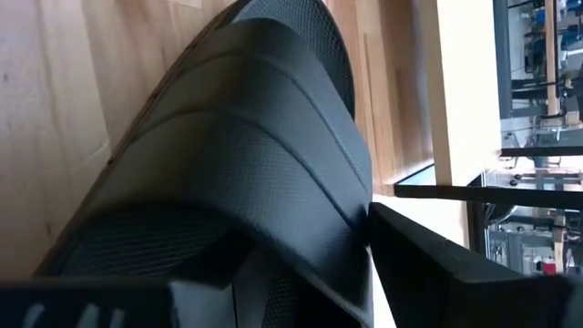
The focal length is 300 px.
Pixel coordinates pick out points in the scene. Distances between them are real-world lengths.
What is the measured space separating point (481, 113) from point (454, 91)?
0.262ft

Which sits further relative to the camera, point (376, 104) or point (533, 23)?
point (533, 23)

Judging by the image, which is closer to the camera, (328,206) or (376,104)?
(328,206)

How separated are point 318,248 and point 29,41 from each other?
10.2 centimetres

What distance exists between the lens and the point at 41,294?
0.112ft

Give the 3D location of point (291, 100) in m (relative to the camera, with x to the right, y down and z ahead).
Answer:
(-0.002, -0.018, 0.082)

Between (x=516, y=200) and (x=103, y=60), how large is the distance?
0.777 feet

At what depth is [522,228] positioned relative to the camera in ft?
9.930

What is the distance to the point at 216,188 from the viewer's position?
0.061m

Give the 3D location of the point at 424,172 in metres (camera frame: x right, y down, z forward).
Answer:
(0.128, 0.008, 0.294)

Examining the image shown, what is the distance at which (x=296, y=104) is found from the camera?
0.274 feet

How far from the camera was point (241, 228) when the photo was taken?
0.062 meters

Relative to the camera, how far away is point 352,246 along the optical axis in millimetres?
90

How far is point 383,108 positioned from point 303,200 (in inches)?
7.17

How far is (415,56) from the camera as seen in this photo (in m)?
0.282

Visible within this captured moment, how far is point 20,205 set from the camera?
0.083 metres

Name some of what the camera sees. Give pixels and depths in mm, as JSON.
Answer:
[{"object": "wide strap", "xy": [256, 173], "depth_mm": 68}]

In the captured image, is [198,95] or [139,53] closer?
[198,95]
